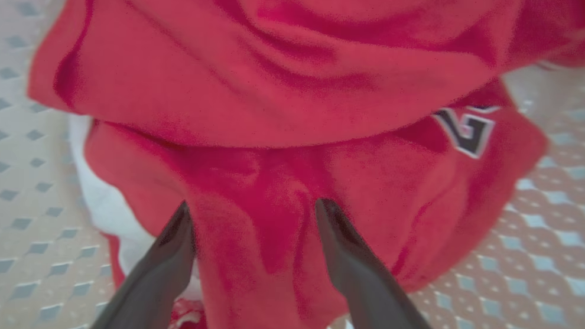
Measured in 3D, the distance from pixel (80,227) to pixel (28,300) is 4.2 centimetres.
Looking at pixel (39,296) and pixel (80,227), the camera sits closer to pixel (39,296).
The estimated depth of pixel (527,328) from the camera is 10.1 centimetres.
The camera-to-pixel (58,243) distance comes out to 12.0 centimetres.
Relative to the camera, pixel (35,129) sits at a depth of 12.1 centimetres.
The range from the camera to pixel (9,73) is 10.4 centimetres.
